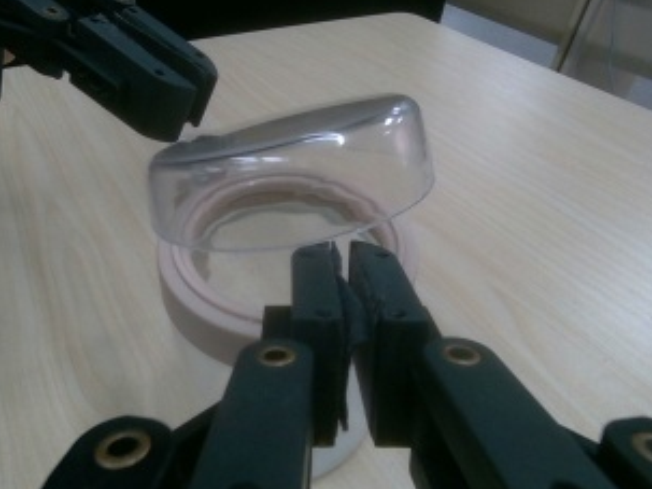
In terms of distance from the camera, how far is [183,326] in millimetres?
126

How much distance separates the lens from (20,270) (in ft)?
0.796

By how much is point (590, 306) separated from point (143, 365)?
23.6 centimetres

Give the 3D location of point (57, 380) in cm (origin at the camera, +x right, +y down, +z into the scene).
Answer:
(-11.9, 6.0, 19.8)

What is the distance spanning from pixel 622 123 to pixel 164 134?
0.443 m

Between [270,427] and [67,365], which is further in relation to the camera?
[67,365]

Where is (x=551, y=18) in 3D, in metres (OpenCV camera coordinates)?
(0.762, -0.767, 1.633)

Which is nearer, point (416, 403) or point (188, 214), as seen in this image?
point (416, 403)

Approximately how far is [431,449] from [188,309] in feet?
0.236

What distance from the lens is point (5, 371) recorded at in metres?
0.198

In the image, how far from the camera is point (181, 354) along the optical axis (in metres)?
0.215

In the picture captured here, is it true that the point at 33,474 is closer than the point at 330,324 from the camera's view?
No

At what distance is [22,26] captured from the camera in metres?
0.133

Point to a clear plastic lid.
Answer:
(304, 169)

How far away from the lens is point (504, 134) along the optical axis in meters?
0.409

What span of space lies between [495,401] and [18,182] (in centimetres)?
33.5

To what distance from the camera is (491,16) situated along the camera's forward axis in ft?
5.923

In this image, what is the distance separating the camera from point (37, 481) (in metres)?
0.167
